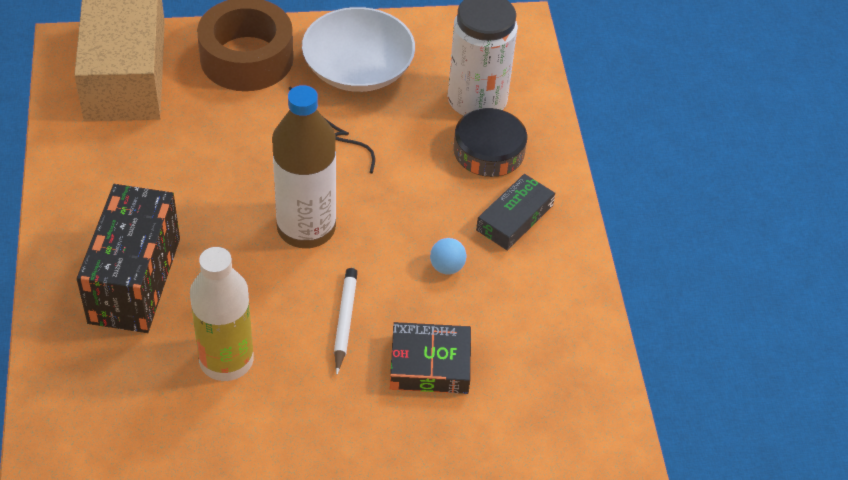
Find the real distance, not the image one, between the can at pixel [490, 142] and the box at pixel [120, 59]. Measure in centimetres. Return JSON. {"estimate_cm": 44}
Could you estimate how far the box at pixel [120, 59] is from the camera, in centimetres? Return JSON. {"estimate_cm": 162}
How far is the surface at [789, 348] from the surface at [303, 226], in centimetres? Return JSON. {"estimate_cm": 140}
How much deeper does the surface at [789, 348] sit in the image than the surface at [303, 226], in centimetres? Return JSON. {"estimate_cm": 112}
Next: the surface at [70, 8] or the surface at [315, 48], which is closer to the camera? Return JSON. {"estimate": "surface at [315, 48]"}
For the log: distance between the surface at [793, 122] and the surface at [626, 141], in centimetres? Return JSON. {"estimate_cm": 38}
I want the depth gap: how far behind the can at pixel [490, 142] is the surface at [793, 122], in centimetres? Return JSON. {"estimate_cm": 139}
